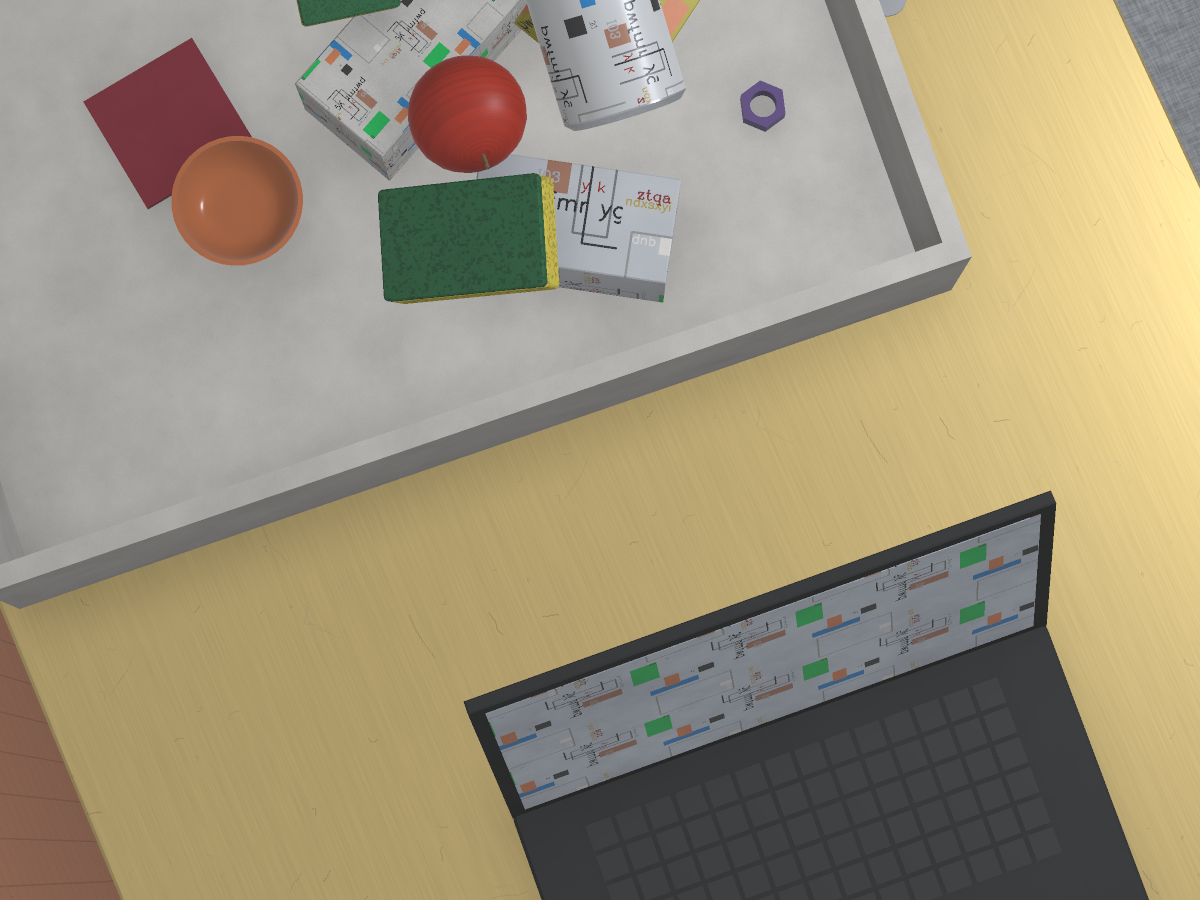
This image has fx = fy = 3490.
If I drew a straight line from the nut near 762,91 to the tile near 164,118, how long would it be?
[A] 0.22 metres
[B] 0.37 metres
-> [B] 0.37 metres
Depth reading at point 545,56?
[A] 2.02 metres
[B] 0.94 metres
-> [A] 2.02 metres
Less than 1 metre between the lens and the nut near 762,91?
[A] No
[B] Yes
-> [A] No
